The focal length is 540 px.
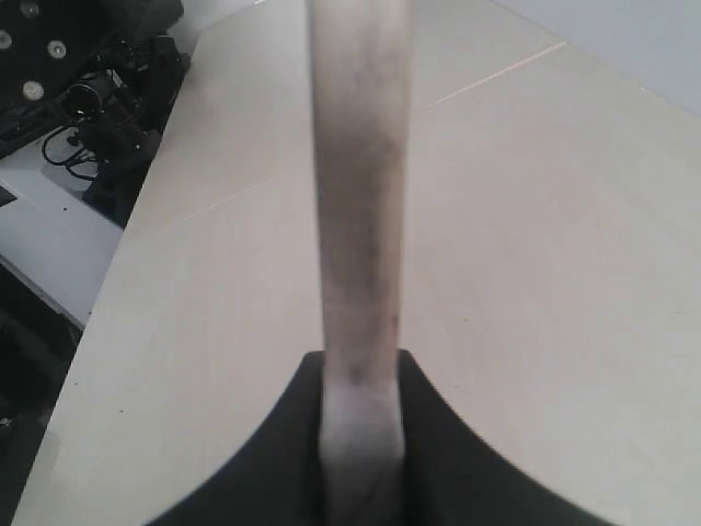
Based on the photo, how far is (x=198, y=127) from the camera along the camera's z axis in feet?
3.569

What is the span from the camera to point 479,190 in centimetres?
55.9

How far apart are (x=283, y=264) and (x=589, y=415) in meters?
0.355

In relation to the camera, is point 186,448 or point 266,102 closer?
point 186,448

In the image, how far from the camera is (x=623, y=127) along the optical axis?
54.0cm

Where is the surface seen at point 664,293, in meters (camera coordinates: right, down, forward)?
(0.222, 0.036, 0.384)

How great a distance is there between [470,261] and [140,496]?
0.337 meters

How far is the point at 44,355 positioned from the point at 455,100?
4.732 feet

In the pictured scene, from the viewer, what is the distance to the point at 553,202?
0.500m

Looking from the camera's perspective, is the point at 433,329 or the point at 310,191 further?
the point at 310,191

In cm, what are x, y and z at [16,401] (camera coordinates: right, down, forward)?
(-106.1, 51.0, 174.2)

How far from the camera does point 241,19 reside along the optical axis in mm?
1735

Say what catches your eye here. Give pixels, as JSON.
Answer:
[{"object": "pale wooden handle", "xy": [359, 219]}]

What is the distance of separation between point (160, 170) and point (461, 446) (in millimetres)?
996

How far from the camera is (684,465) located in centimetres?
29.9

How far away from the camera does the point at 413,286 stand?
49.1 centimetres

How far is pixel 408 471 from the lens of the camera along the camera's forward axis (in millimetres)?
84

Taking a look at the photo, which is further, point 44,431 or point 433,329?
point 44,431
